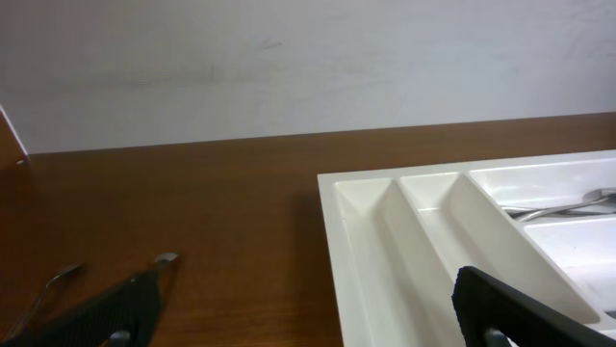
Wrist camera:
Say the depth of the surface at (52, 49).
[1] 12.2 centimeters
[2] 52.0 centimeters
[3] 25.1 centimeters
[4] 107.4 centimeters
2

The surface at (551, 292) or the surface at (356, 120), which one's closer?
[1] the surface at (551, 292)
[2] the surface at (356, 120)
1

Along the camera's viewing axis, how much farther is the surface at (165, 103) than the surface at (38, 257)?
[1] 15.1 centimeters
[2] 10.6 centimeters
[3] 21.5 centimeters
3

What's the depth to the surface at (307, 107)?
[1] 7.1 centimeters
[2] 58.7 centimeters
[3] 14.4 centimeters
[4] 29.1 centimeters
2

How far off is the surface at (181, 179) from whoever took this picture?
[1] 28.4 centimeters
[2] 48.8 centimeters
2

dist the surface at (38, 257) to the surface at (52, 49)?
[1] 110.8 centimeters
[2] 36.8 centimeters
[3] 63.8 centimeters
2

